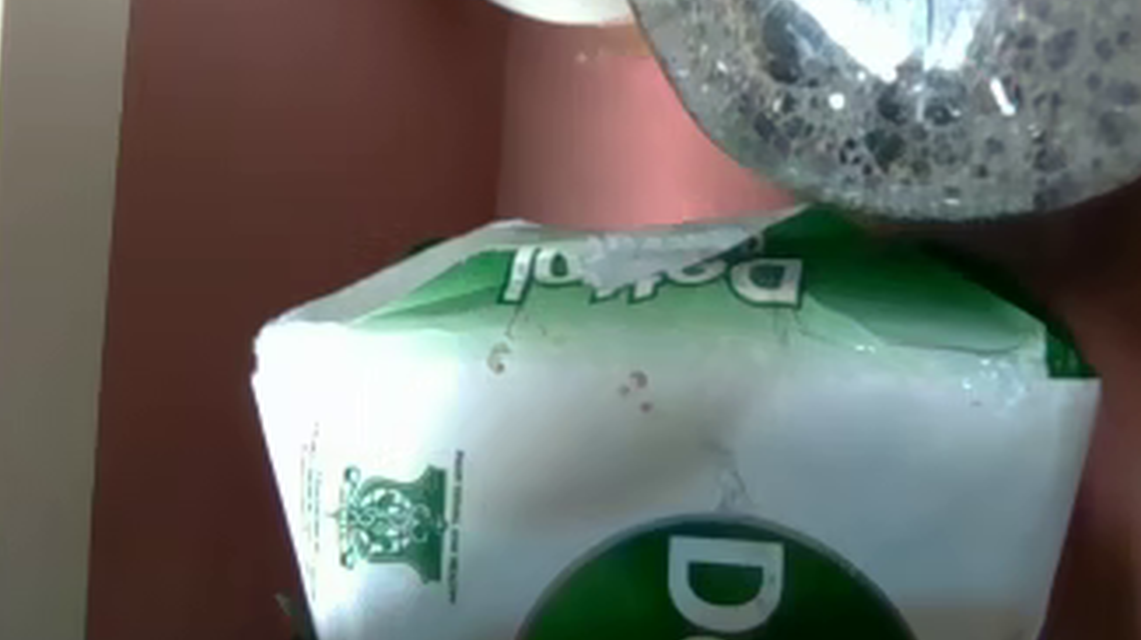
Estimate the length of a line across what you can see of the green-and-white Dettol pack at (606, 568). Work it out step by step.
Actual span ~ 4.8 cm
Endpoints: (302, 568), (1051, 568)
Apparent span = 1051 - 302 = 749 px
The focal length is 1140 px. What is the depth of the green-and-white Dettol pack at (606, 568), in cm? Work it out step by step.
Depth = focal length * actual span / apparent span = 1140 * 4.8 / 749 = 7.3 cm
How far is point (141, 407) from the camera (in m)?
0.111
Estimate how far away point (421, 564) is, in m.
0.073
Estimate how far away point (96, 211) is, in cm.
10.4
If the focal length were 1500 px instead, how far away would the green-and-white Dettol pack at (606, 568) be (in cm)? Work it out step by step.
Depth = focal length * actual span / apparent span = 1500 * 4.8 / 749 = 9.6 cm
